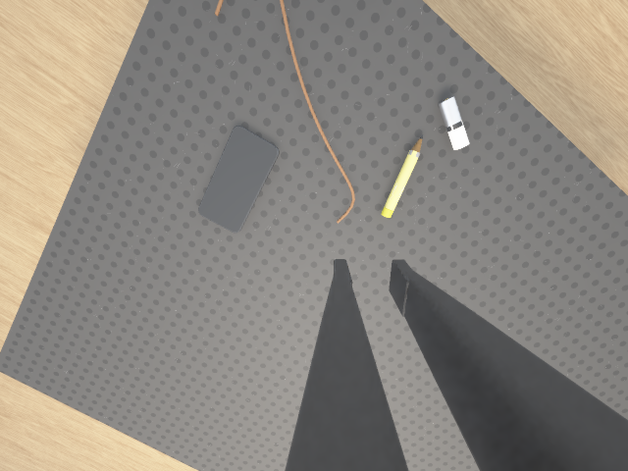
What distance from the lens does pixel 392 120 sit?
1.224 ft

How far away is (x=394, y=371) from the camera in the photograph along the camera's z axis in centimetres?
50.6

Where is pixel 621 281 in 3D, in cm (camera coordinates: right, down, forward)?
(53.5, 7.9, 43.5)

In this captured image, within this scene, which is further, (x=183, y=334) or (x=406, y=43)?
(x=183, y=334)

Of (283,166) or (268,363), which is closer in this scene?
(283,166)

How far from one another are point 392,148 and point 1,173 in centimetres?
167.6

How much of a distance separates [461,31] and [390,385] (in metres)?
1.180

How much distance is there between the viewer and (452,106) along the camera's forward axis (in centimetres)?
34.7

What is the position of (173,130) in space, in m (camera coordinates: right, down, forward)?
(-0.218, -0.162, 0.387)

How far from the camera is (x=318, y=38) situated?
1.137 ft

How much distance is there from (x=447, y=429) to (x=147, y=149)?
2.636ft

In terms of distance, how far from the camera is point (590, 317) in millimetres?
457

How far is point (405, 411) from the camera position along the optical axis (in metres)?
0.536

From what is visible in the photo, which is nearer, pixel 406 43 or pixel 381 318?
pixel 406 43

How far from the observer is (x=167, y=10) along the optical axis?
13.49 inches

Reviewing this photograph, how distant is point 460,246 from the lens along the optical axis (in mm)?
426

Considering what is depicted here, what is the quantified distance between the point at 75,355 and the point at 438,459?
828 millimetres
